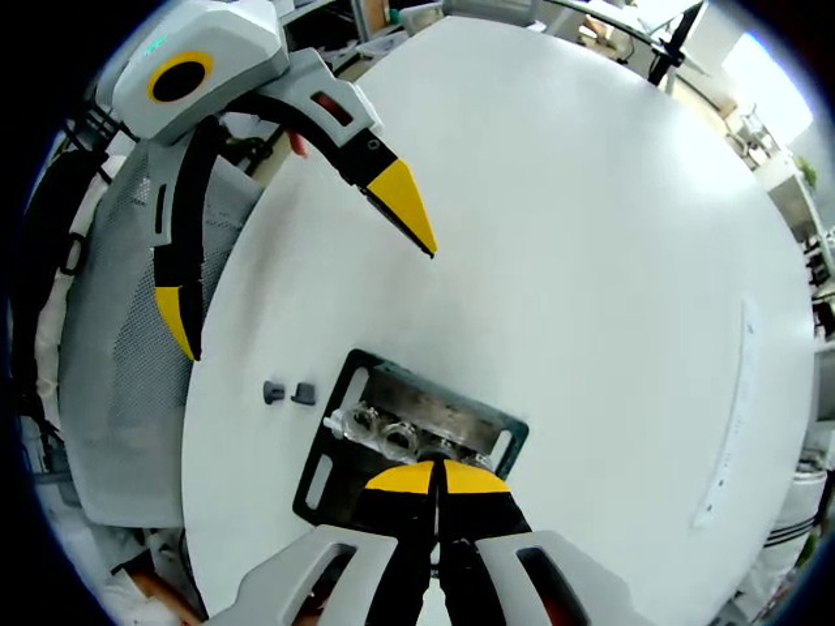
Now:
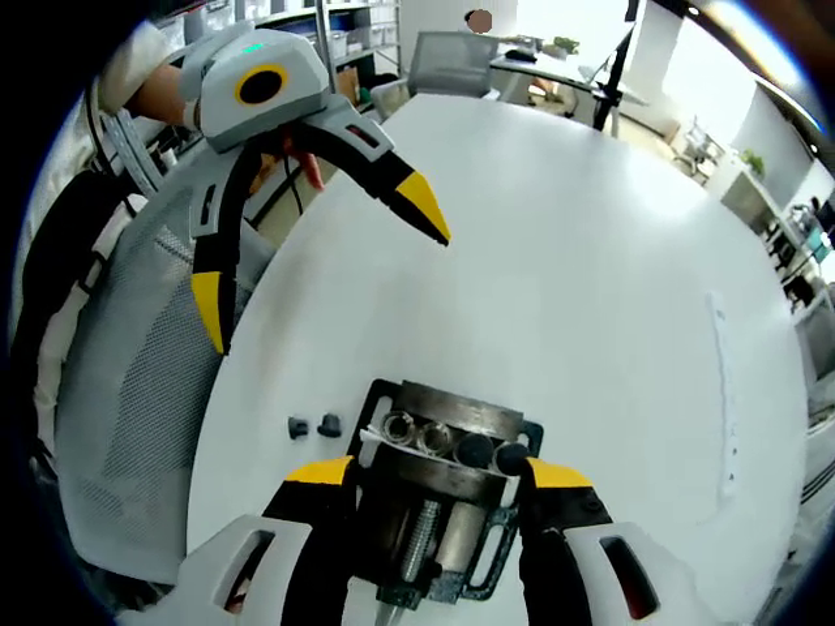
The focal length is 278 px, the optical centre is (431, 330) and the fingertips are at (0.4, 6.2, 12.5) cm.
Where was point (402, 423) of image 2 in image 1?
[367, 418]
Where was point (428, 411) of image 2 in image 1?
[398, 407]
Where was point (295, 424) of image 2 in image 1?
[271, 389]
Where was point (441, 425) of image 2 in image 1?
[408, 427]
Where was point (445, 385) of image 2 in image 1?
[431, 369]
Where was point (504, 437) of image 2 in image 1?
[476, 448]
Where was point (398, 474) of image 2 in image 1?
[354, 465]
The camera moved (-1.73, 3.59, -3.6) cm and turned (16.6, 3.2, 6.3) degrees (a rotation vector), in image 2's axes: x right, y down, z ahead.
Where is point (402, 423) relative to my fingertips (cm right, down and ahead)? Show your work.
Match in image 1: (367, 418)
Lens distortion: small
With the camera's turn undone = (367, 418) rotated by (-16.6, -3.2, -6.3) degrees = (356, 530)
Parallax in y = 530 - 423 = 107 px
Pixels from centre = 530 - 330 = 200 px
Depth = (focal length · move down - pixels from centre · move ahead) / parallax = (278 · 3.59 - 200 · (-3.6)) / 107 = (998.02 - (-720)) / 107 = 1718.02 / 107 = 16.1 cm
Right of the camera ≈ -1.7 cm
Down from the camera ≈ 5.6 cm
Offset = (right, down, depth) - fingertips = (-1.7, 5.6, 16.1) - (0.4, 6.2, 12.5) = (-2.1, -0.6, 3.6) cm
Between the fingers? no
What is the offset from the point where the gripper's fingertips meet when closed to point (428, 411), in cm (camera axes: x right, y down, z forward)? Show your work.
Match in image 1: (398, 407)
Lens distortion: small
With the camera's turn undone = (398, 407) rotated by (-16.6, -3.2, -6.3) degrees = (391, 510)
Parallax in y = 510 - 411 = 99 px
Pixels from centre = 510 - 330 = 180 px
Depth = (focal length · move down - pixels from centre · move ahead) / parallax = (278 · 3.59 - 180 · (-3.6)) / 99 = (998.02 - (-648)) / 99 = 1646.02 / 99 = 16.6 cm
Right of the camera = (x - centre x) · depth / focal length = (428 - 431) · 16.6 / 278 = -0.2 cm
Down from the camera = (y - centre y) · depth / focal length = (411 - 330) · 16.6 / 278 = 4.8 cm
Offset = (right, down, depth) - fingertips = (-0.2, 4.8, 16.6) - (0.4, 6.2, 12.5) = (-0.6, -1.4, 4.1) cm
Between the fingers? no
